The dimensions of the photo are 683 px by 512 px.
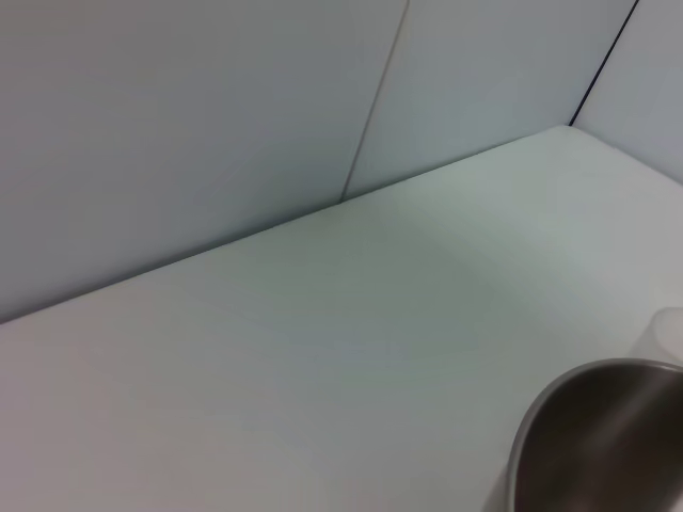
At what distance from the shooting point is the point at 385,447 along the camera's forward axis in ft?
1.102

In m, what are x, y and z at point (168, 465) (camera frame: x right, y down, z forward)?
(-0.075, 0.094, 0.296)

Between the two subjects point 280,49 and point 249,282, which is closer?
point 280,49

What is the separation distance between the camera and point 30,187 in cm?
30.8

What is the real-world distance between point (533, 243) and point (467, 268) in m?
0.086

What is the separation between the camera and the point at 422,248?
1.608 feet

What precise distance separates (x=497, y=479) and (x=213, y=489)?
146mm

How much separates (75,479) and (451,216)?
14.04 inches

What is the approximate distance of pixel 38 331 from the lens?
337 millimetres

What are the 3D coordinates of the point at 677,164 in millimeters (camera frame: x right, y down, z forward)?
(378, -104, 725)

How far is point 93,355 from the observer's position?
1.094 ft

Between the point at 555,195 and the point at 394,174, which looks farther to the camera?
the point at 555,195

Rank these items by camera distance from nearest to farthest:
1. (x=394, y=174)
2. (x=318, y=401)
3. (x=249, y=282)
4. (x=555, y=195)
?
(x=318, y=401)
(x=249, y=282)
(x=394, y=174)
(x=555, y=195)

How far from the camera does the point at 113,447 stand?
29.7cm

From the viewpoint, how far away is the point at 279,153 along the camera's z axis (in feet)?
1.386

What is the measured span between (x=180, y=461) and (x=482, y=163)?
0.440m

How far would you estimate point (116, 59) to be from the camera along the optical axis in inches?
11.70

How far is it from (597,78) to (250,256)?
52.4cm

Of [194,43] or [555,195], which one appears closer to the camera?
[194,43]

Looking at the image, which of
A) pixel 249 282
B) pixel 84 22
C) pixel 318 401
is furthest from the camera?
pixel 249 282

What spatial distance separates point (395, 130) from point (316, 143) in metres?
0.089

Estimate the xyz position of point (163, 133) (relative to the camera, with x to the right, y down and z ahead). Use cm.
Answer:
(-9.0, -6.6, 34.4)

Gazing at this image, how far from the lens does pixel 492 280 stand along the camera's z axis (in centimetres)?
48.2
